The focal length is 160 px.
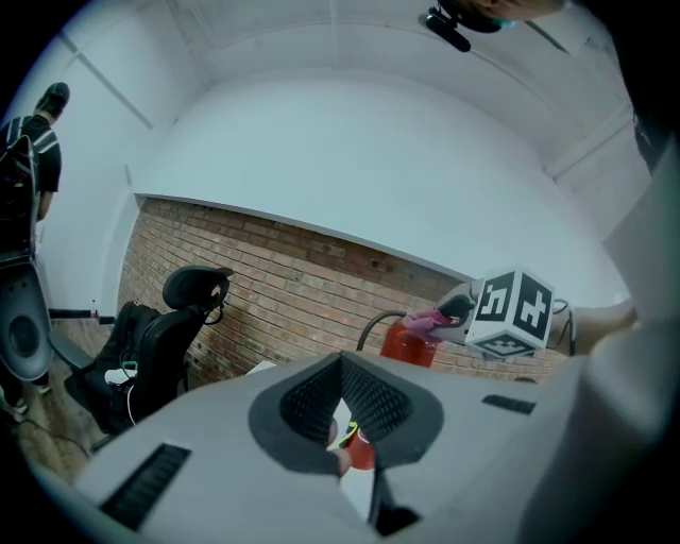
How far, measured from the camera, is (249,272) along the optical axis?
0.797m

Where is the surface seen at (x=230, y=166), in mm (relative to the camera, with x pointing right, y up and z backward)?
(-644, 630, -739)

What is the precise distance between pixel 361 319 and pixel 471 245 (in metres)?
0.624

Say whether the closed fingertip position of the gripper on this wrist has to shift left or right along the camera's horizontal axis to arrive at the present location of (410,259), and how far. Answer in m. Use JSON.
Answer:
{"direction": "right", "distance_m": 0.313}

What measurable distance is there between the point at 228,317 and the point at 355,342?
685 millimetres

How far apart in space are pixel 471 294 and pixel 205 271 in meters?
0.645

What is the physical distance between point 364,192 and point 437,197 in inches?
13.74

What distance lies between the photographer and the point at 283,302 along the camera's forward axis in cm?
76.8

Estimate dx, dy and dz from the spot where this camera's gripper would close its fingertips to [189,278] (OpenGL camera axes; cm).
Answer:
(-45.5, 3.6, -26.9)

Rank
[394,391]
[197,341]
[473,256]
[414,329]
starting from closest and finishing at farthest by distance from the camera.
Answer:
[394,391] → [414,329] → [473,256] → [197,341]

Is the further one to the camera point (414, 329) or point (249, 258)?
point (249, 258)

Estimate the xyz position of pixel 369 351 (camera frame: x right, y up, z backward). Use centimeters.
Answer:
(14.2, -37.4, -71.9)

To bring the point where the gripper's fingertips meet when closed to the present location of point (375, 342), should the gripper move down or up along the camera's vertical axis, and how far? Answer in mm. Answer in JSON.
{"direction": "down", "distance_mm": 280}

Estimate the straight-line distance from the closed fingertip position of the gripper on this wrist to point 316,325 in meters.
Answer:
0.678

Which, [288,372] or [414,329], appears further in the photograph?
[414,329]

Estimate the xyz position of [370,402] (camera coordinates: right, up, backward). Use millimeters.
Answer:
(17, -71, -74)

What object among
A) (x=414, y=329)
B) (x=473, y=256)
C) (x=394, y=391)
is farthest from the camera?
(x=473, y=256)

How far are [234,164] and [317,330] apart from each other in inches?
41.32

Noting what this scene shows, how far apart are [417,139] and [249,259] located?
1.151 m

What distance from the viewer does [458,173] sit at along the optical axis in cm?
66.1

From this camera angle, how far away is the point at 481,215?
0.632 metres

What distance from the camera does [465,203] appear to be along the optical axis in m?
0.642

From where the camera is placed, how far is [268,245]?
2.670 feet

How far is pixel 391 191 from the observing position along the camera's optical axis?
0.668 metres

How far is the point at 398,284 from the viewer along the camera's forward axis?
0.762 m

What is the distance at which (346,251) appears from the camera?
0.794 m
